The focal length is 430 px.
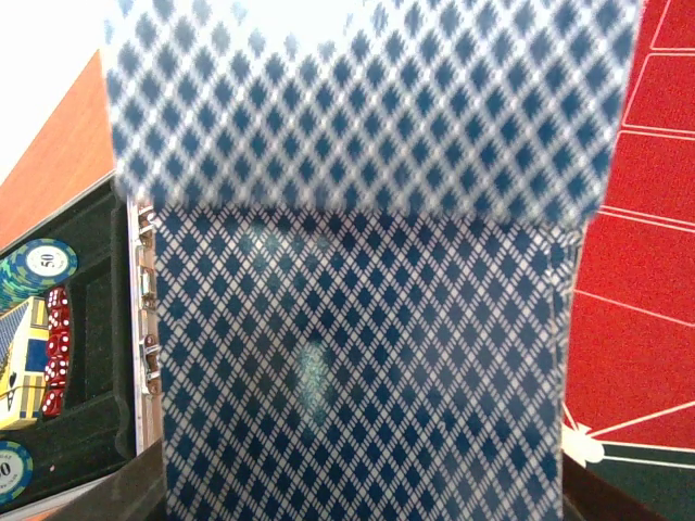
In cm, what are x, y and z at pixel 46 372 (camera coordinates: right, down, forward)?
(-20.8, 7.8, 29.4)

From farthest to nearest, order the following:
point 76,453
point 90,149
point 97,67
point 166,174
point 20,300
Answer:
point 97,67, point 90,149, point 20,300, point 76,453, point 166,174

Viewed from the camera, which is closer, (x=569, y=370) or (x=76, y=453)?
(x=569, y=370)

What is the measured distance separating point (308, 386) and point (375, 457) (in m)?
0.01

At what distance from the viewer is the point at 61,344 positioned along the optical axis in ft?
0.98

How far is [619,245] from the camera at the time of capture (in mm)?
167

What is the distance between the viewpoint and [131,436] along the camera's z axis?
0.720 ft

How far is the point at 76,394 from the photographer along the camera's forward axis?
11.20 inches

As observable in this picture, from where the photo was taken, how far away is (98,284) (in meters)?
0.31

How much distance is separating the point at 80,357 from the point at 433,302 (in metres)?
0.32

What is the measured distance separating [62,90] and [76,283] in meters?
0.28

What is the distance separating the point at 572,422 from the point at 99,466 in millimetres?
246

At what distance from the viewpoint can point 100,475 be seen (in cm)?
22.5

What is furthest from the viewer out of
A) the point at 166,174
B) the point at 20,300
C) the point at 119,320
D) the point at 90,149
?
the point at 90,149

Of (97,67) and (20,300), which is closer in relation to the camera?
(20,300)

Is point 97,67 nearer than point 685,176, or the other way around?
point 685,176

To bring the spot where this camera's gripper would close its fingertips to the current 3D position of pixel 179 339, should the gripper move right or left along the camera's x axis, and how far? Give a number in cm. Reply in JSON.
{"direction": "left", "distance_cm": 2.4}

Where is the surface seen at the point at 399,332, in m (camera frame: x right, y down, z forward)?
(0.007, 0.010, 0.058)

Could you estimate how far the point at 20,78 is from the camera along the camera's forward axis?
0.43 metres

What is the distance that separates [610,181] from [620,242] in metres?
0.03

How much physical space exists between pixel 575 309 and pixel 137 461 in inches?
6.41

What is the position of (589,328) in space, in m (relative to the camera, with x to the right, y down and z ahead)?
(0.096, 0.026, 0.165)

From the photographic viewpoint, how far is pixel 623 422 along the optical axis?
151mm

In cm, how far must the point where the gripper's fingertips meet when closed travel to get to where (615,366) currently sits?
11.8

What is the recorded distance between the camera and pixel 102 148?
0.38m

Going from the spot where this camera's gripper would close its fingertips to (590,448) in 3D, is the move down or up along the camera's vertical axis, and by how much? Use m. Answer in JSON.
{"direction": "down", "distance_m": 0.034}

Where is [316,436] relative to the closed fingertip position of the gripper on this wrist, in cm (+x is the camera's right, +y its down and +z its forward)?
(-0.5, -1.1, -3.7)
